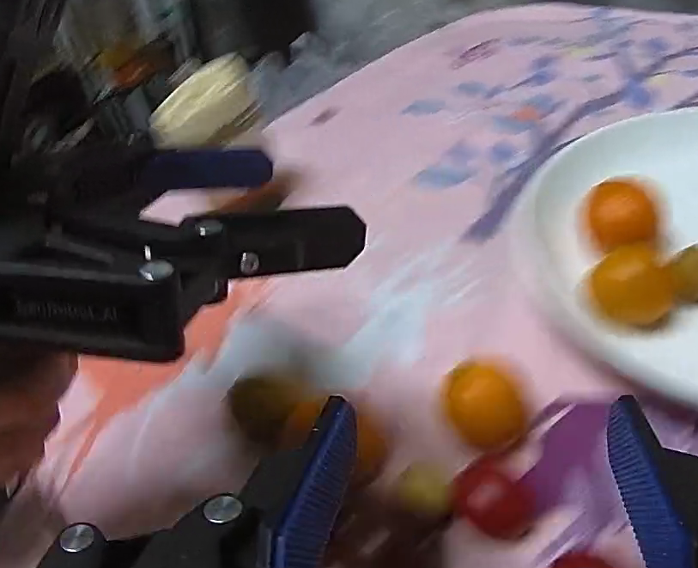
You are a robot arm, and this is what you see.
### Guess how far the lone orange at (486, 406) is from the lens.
0.19 m.

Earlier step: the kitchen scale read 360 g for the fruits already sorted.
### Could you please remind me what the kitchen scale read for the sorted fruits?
The kitchen scale read 360 g.

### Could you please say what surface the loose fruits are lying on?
A pink cloth with a painted-style pattern

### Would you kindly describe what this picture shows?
Black robotic grippers with blue finger pads reach over a patterned pink cloth with small round orange, red and yellowish fruits, some of them on a white plate.

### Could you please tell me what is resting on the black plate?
The plate is white; it holds small round fruits.

